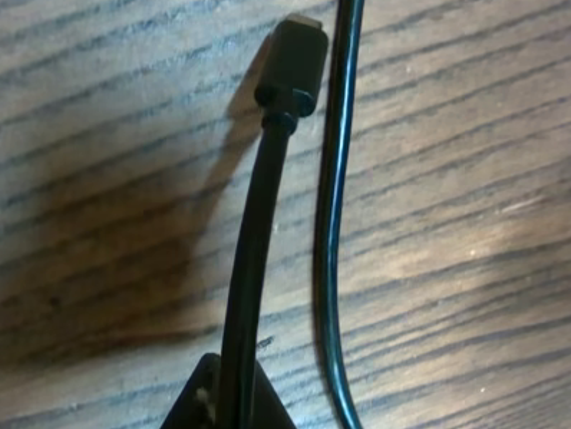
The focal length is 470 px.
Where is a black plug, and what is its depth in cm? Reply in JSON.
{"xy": [287, 89], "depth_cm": 9.4}
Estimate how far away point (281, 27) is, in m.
0.101
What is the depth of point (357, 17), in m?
0.108
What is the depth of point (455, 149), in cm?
11.8
